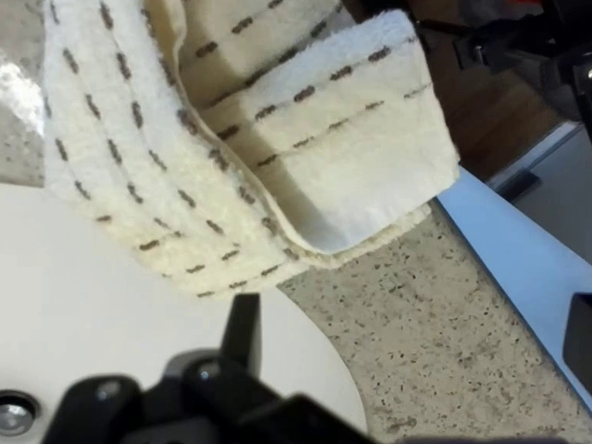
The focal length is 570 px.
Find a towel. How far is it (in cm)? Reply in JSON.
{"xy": [323, 143], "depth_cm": 25.7}
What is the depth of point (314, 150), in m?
0.258
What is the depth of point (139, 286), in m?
0.309
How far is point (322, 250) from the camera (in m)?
0.258
